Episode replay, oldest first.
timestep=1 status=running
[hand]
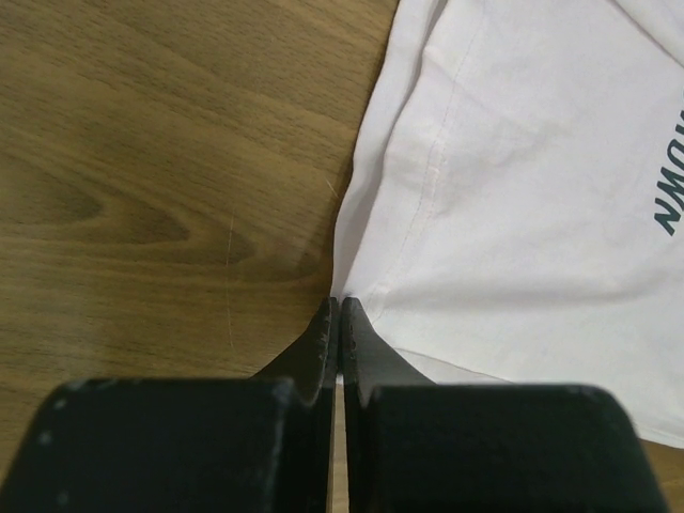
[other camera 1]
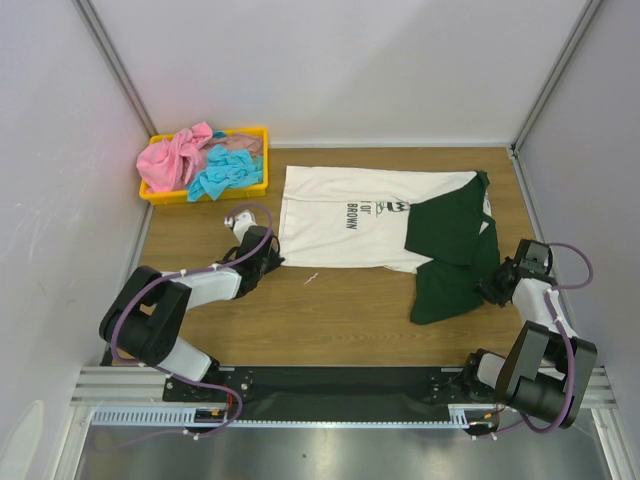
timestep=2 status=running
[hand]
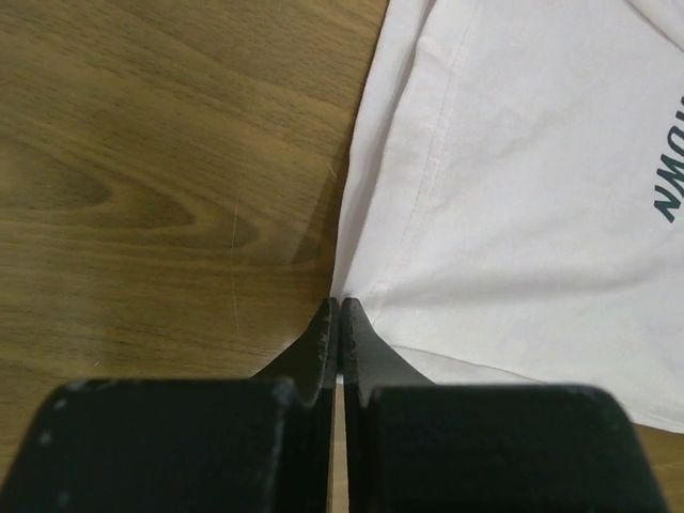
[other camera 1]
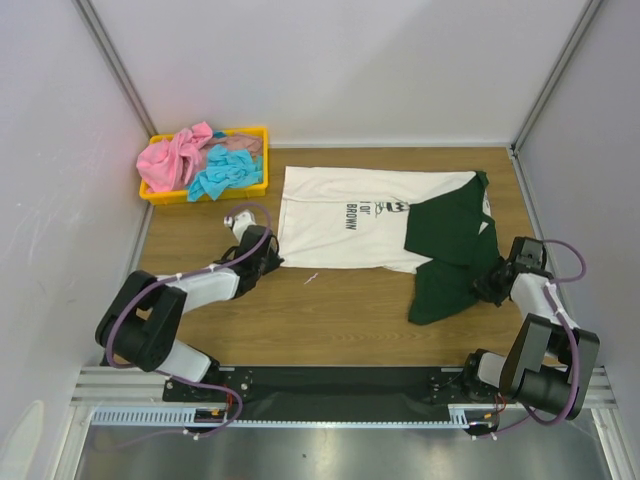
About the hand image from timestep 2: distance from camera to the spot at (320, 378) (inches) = 3.1
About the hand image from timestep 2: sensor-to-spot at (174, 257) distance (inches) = 5.7
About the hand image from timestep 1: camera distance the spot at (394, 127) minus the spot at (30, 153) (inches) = 1.8
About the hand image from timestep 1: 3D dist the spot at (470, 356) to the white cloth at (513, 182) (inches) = 3.3
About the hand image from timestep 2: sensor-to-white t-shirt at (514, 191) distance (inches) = 7.9
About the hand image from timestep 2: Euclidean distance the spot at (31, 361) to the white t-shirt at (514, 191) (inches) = 8.1
